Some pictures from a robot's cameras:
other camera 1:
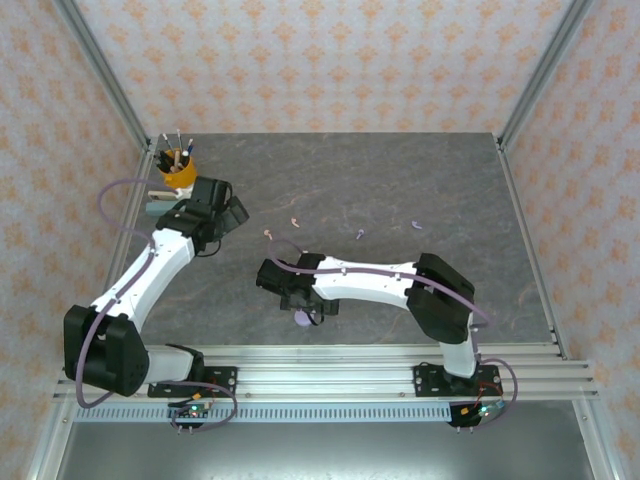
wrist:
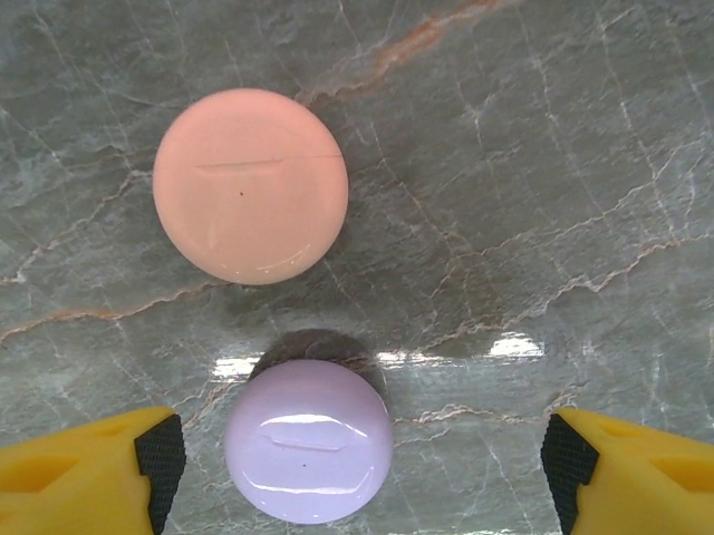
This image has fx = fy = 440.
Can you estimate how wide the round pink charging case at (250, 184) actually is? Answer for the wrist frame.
Just about 1.9 inches.
